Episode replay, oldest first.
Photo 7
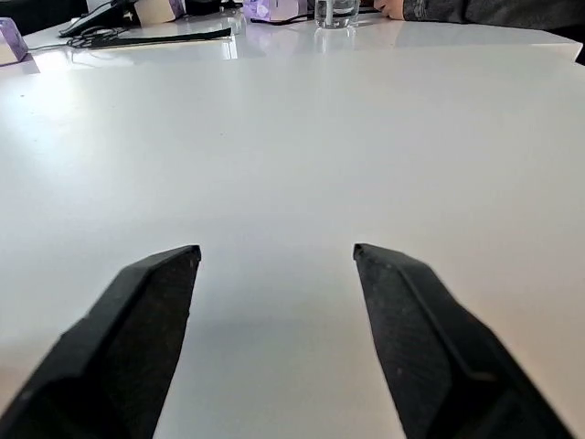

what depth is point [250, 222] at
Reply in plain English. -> The camera sees point [250, 222] at a depth of 157 mm.
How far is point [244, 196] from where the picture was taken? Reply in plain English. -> Seen from the camera, point [244, 196] lies at a depth of 175 mm.
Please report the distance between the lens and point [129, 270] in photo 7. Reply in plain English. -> The estimated depth of point [129, 270] in photo 7 from the camera is 73 mm.
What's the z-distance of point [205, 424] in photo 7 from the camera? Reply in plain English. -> From where the picture was taken, point [205, 424] in photo 7 is about 87 mm away.
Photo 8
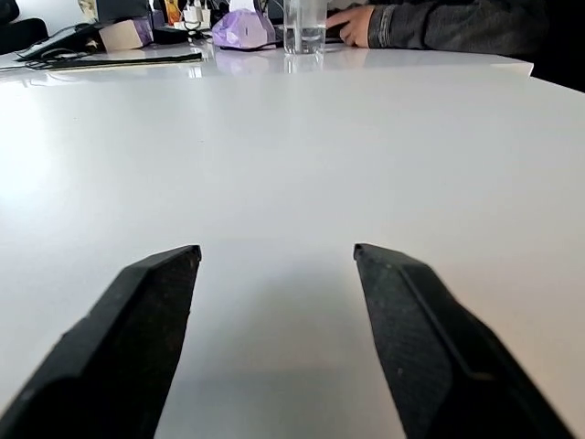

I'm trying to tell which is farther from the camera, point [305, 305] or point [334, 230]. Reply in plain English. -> Of point [305, 305] and point [334, 230], the one sitting further away is point [334, 230].
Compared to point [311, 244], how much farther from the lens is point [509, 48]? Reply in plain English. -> Along the viewing axis, point [509, 48] lies beyond point [311, 244] by 334 mm.
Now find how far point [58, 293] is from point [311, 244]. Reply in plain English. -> A string stretched from point [311, 244] to point [58, 293] would measure 105 mm.
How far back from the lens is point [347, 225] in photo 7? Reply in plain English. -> Point [347, 225] in photo 7 appears at a camera distance of 152 mm.
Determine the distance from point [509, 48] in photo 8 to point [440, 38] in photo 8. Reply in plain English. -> The vector from point [509, 48] in photo 8 to point [440, 38] in photo 8 has a length of 112 mm.
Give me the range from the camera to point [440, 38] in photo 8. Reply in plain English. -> Looking through the camera, point [440, 38] in photo 8 is about 502 mm away.
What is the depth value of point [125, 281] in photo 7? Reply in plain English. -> Point [125, 281] in photo 7 appears at a camera distance of 69 mm.
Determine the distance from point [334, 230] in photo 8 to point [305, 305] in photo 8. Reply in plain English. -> The direct distance between point [334, 230] in photo 8 and point [305, 305] in photo 8 works out to 45 mm.
